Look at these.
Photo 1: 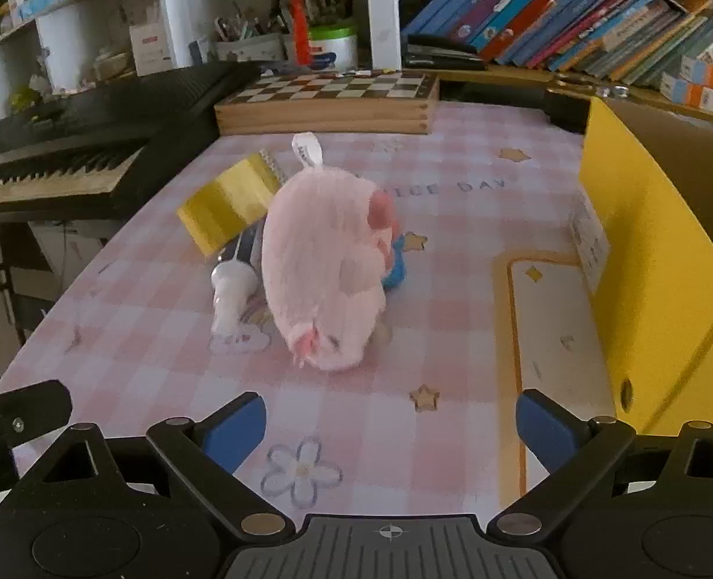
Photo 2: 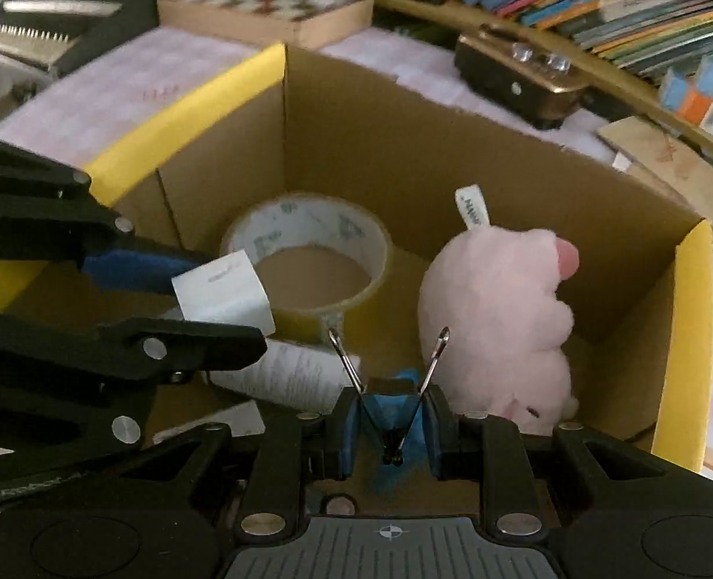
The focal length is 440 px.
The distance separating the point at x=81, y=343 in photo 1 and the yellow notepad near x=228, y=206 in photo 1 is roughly 159 millimetres.
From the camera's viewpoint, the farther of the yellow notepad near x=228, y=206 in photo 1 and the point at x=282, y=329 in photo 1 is the yellow notepad near x=228, y=206 in photo 1.
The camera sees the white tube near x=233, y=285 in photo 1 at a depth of 286 millimetres.
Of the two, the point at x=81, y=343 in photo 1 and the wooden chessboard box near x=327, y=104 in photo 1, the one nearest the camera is the point at x=81, y=343 in photo 1.
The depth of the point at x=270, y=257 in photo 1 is 237 millimetres.
